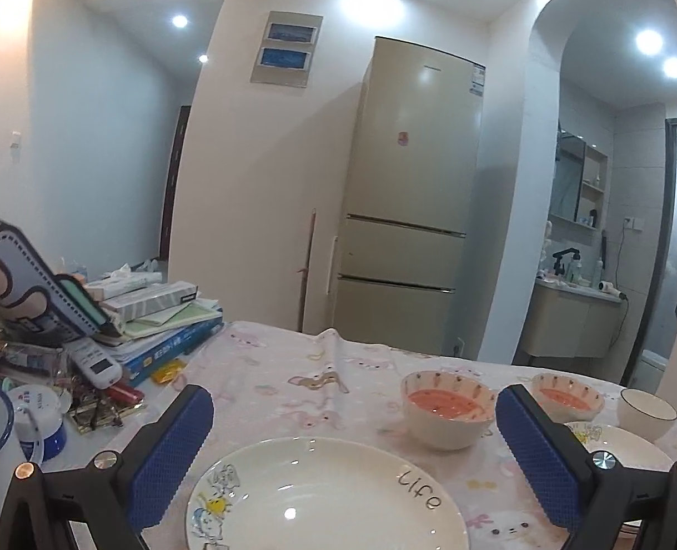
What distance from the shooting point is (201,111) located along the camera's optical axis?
1657 millimetres

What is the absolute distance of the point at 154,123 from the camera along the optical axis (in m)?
3.172

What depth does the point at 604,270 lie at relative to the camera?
1950 mm

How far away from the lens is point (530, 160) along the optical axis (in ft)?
4.675

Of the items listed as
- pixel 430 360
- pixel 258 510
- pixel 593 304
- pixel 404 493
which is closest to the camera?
pixel 258 510

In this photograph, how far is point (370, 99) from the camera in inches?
49.60

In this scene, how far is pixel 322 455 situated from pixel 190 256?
5.718ft

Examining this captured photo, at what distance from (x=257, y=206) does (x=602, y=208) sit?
7.794ft

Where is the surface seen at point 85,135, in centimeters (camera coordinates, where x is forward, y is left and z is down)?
(207.9, 211.2, -116.9)

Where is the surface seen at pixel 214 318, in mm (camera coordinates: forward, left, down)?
(546, 209, 71)

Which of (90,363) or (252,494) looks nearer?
(252,494)

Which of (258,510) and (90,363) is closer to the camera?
(258,510)

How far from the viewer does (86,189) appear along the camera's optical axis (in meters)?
2.283

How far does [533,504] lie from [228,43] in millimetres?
2247

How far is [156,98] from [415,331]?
143.18 inches

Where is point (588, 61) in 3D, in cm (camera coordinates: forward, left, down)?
(145.2, -161.2, -144.0)

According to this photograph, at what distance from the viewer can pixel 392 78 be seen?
4.080ft

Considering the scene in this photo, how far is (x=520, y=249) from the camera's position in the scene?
1506 millimetres

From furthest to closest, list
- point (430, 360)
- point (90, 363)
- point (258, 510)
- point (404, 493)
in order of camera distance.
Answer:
point (430, 360) → point (90, 363) → point (404, 493) → point (258, 510)

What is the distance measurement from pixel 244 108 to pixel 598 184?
2.428 metres

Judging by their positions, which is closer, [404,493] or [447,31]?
[404,493]

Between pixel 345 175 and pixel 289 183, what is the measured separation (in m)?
0.301

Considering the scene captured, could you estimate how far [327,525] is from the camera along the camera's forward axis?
216mm
